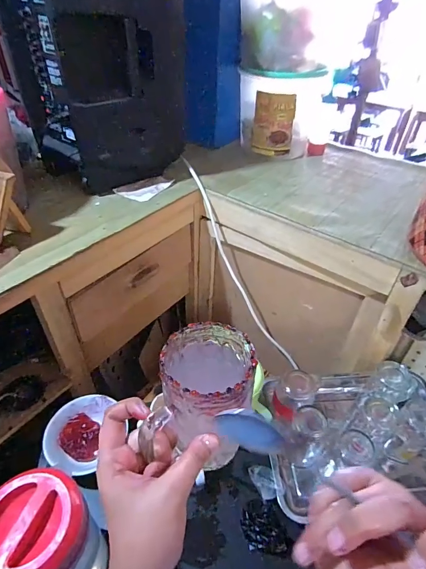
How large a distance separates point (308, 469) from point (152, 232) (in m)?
0.622

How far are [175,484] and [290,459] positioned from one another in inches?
20.61

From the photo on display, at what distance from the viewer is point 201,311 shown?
1184 mm

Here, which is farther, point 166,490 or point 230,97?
point 230,97

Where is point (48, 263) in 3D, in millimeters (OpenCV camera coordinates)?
(-321, -40, 674)

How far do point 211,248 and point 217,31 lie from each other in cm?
60.7

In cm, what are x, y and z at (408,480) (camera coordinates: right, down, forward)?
(39.0, 39.2, 69.4)

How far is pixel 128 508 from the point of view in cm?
24.0

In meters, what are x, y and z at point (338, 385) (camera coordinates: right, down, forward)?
(0.305, 0.246, 0.846)

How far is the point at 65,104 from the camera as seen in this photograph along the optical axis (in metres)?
0.800

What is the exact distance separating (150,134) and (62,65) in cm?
23.0

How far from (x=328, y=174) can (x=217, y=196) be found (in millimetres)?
370

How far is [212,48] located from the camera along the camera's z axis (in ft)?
3.343

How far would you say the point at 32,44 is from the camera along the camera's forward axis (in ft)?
2.504

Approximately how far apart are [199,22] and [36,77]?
488mm

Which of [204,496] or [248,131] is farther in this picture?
[248,131]

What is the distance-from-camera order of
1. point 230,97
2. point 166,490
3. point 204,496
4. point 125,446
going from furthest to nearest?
point 230,97
point 204,496
point 125,446
point 166,490

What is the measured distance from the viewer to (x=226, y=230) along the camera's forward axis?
37.48 inches

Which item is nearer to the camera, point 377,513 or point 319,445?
point 377,513

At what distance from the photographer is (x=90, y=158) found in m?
0.863

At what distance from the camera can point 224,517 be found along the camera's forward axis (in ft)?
2.001

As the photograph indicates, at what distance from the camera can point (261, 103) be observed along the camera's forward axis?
99.7 centimetres

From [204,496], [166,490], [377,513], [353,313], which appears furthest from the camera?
[353,313]
